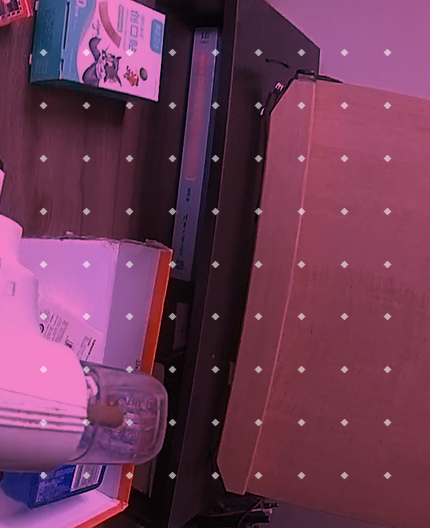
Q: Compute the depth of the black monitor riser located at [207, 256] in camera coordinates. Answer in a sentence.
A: Measured from the camera, the black monitor riser located at [207, 256] is 39.2cm away.
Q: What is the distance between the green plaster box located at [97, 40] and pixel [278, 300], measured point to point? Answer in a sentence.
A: The segment joining the green plaster box located at [97, 40] and pixel [278, 300] has a length of 25.2cm.
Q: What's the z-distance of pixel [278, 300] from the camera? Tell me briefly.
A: The camera sees pixel [278, 300] at a depth of 43.4cm.
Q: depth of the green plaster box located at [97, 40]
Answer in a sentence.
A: The green plaster box located at [97, 40] lies at roughly 30.3cm from the camera.
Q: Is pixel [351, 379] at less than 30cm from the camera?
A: no
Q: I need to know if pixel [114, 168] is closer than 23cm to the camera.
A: no
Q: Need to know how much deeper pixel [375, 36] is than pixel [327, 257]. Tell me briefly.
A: Relative to pixel [327, 257], pixel [375, 36] is further back by 8.5cm.
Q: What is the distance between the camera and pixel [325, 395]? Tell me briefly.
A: The range from the camera to pixel [325, 395] is 44.8cm.
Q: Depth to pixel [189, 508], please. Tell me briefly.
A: The scene depth at pixel [189, 508] is 46.5cm.
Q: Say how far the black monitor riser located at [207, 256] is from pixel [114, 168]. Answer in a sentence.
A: The black monitor riser located at [207, 256] and pixel [114, 168] are 9.9cm apart.
